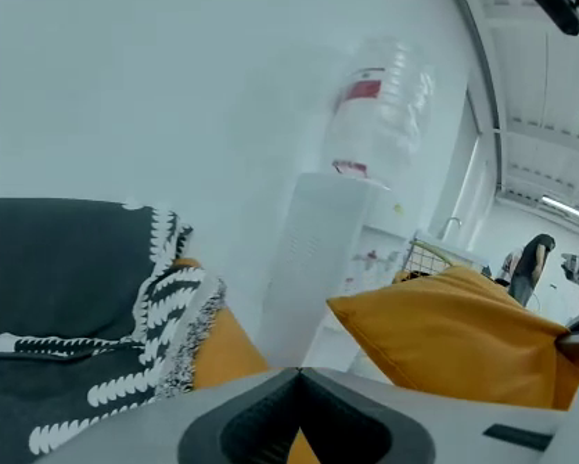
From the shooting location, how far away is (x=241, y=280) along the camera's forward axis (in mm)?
642

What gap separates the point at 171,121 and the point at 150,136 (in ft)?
0.187

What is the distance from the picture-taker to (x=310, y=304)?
0.535m

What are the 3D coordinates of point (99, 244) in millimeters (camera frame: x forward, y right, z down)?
(331, -376, 10)

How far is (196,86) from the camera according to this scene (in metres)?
0.428

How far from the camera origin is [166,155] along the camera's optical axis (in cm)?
43.9

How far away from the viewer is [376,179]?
0.549 meters

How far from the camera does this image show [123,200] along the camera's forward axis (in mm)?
404

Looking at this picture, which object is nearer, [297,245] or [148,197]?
[148,197]

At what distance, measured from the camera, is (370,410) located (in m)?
0.054

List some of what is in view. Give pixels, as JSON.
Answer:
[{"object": "white water dispenser", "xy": [380, 105]}]

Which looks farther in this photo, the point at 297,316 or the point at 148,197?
the point at 297,316

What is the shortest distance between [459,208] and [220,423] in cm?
318.2

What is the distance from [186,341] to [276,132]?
0.550 meters

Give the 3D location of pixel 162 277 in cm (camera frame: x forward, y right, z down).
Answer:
(37.5, -25.5, 8.5)

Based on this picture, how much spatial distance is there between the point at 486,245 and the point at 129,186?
18.084 feet

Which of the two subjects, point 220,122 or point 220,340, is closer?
point 220,340

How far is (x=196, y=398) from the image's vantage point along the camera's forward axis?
6.4 cm
